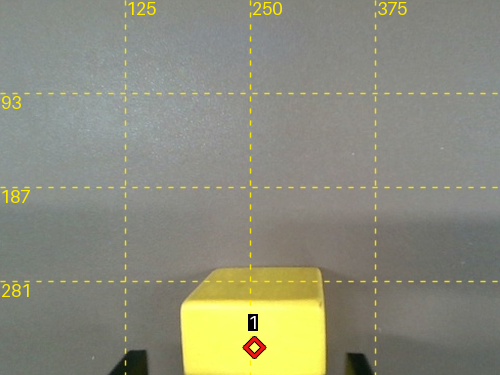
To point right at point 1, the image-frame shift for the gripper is up.
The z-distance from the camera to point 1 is 13.6cm.
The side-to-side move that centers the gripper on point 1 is 0.3cm to the right.
